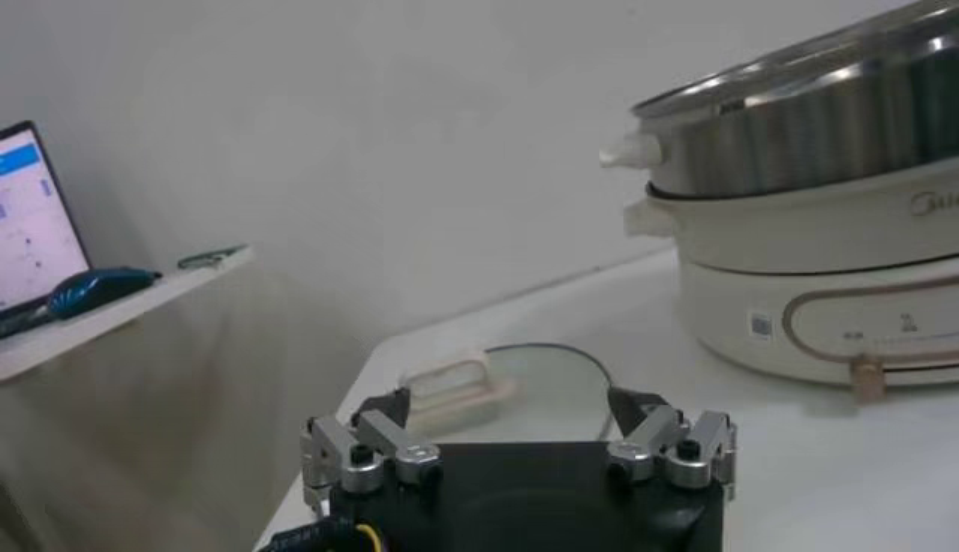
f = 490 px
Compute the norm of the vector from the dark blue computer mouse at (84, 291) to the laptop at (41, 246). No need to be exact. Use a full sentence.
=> The laptop at (41, 246) lies at a distance from the dark blue computer mouse at (84, 291) of about 30 centimeters.
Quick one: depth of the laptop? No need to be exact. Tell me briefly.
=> From the lens, the laptop is about 70 centimeters away.
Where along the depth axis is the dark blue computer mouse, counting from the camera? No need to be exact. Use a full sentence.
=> Seen from the camera, the dark blue computer mouse lies at a depth of 50 centimeters.
